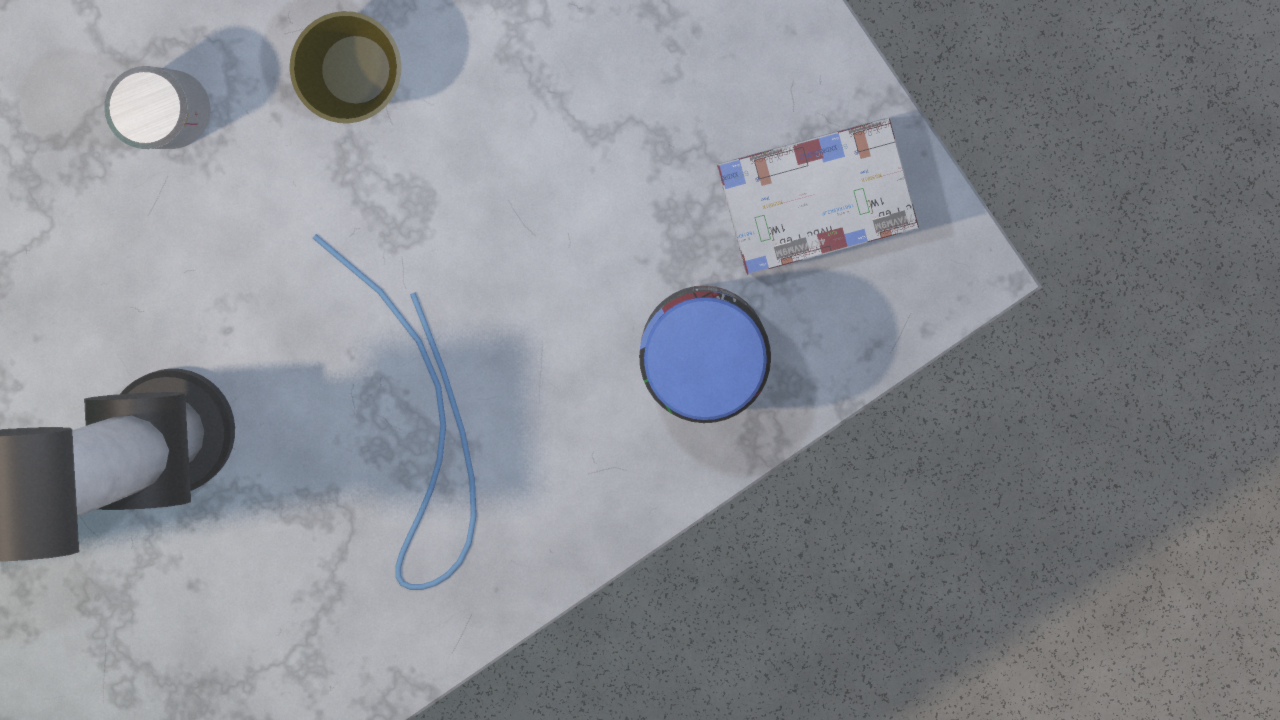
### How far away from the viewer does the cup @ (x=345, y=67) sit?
2.61 metres

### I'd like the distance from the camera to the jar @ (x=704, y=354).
2.49 metres

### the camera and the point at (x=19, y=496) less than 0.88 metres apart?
Nope

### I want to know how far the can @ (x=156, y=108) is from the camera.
2.49 metres

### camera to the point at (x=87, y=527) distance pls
2.64 metres

